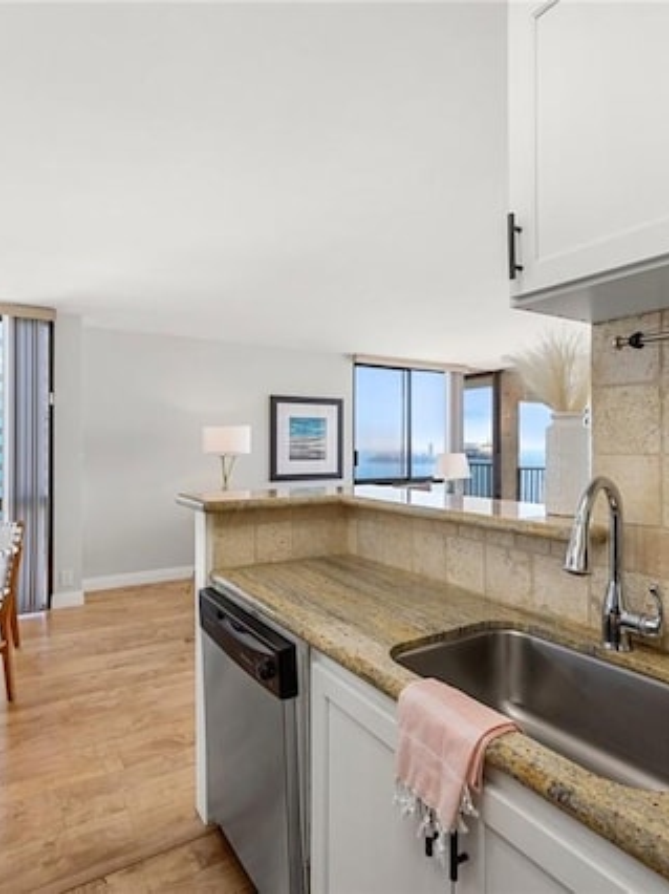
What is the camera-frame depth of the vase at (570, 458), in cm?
143.9
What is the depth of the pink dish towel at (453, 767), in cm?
90.3
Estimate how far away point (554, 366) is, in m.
1.451
